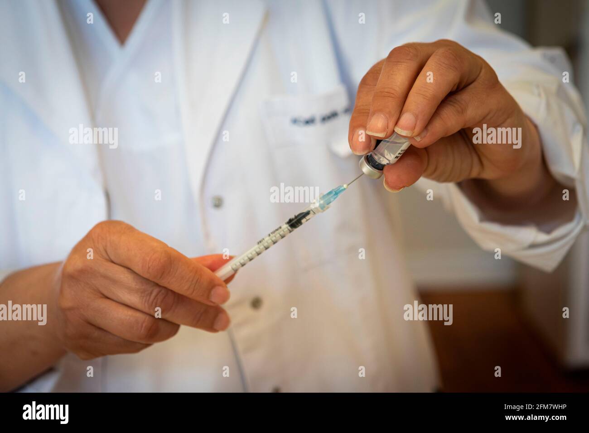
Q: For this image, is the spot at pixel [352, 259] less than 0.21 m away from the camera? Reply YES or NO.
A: NO.
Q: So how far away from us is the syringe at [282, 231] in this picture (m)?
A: 0.415
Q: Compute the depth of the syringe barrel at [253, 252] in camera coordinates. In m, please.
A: 0.409
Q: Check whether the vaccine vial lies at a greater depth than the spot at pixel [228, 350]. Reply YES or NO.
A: NO.
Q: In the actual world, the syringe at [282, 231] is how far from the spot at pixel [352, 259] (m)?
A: 0.101
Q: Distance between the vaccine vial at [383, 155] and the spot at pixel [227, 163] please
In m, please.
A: 0.135
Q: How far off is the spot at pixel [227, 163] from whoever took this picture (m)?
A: 0.468
